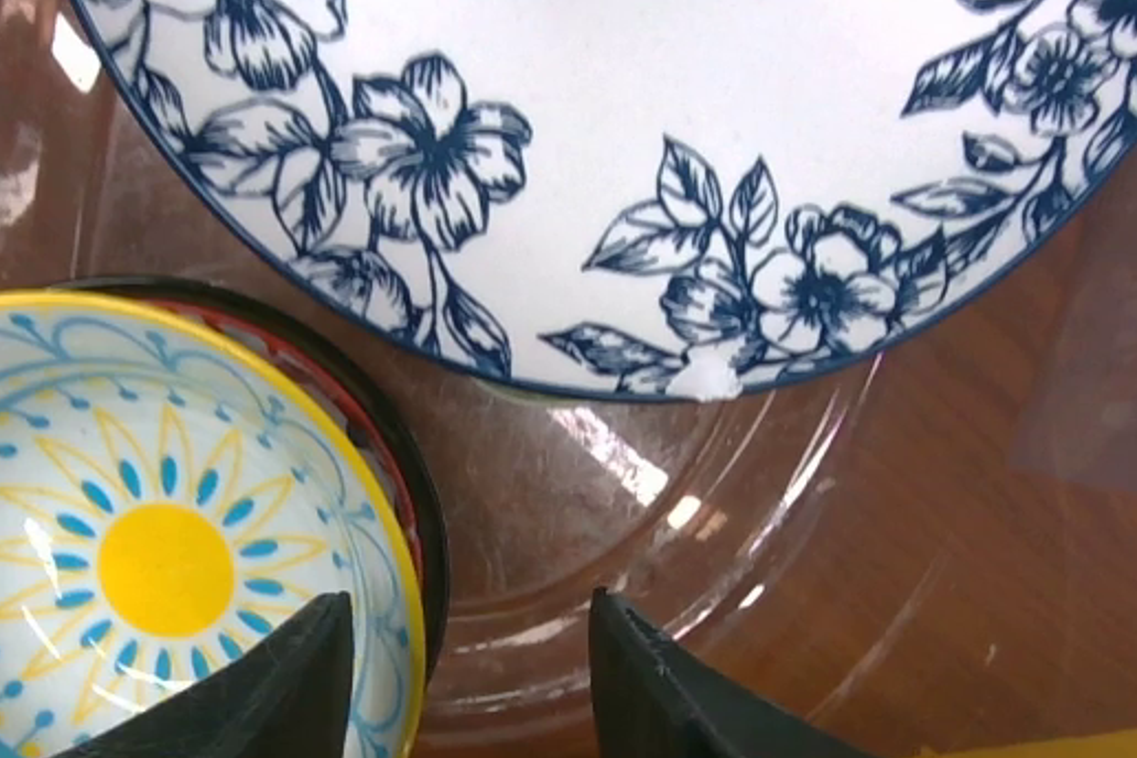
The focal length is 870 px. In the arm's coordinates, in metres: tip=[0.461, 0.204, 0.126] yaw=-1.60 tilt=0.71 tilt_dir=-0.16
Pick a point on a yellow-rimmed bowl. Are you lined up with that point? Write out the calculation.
Yellow-rimmed bowl: pixel (40, 507)
Going straight down, the gripper lands at: (449, 551)
Offset right in the picture ≈ -0.087 m
Offset up in the picture ≈ 0.010 m
Picture right, in the arm's axes = (cos(yaw), sin(yaw)) = (cos(-1.60), sin(-1.60)) = (-0.029, -1.000)
Picture up, in the arm's axes = (-sin(yaw), cos(yaw)) = (1.000, -0.029)
Move = offset right · picture right + offset up · picture up = -0.087 · (-0.029, -1.000) + 0.010 · (1.000, -0.029) = (0.013, 0.087) m
Target = tip + move = (0.461, 0.204) + (0.013, 0.087) = (0.474, 0.291) m
Length of the move = √(0.013² + 0.087²) = 0.088 m
Lined up (within 0.02 m)? 0.088 ≥ 0.02, so no
